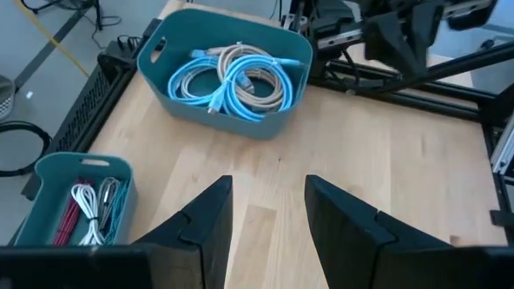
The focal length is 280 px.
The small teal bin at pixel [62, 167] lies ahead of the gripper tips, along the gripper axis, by 0.285 meters.
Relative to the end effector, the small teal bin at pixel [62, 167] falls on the left.
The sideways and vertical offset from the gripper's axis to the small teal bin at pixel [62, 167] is 0.283 meters to the left and 0.134 meters down.
